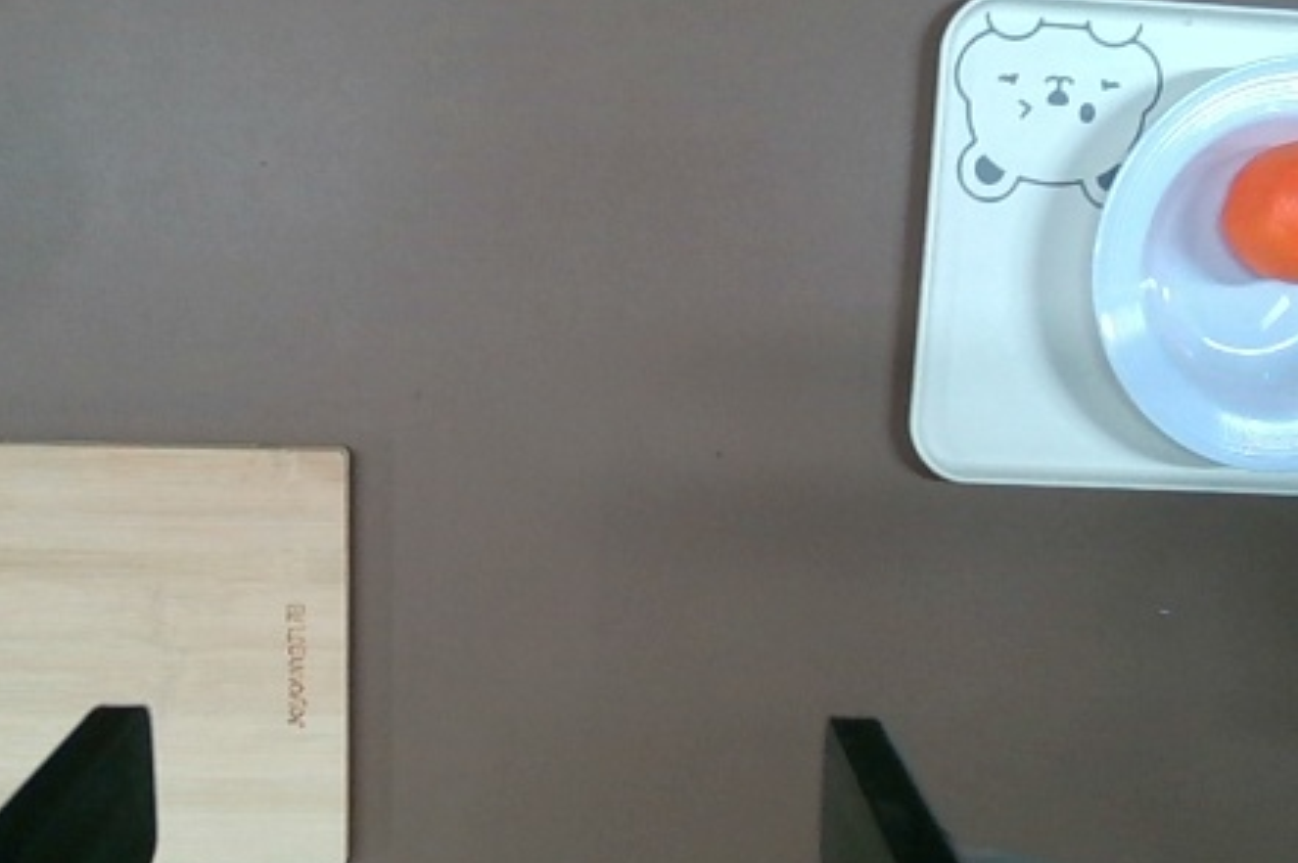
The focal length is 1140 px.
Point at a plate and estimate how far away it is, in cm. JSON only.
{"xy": [1267, 374], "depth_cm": 63.3}
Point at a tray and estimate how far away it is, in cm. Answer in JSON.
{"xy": [1017, 403], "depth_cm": 62.8}
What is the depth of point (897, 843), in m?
0.118
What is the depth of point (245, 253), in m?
0.604
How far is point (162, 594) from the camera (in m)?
0.609
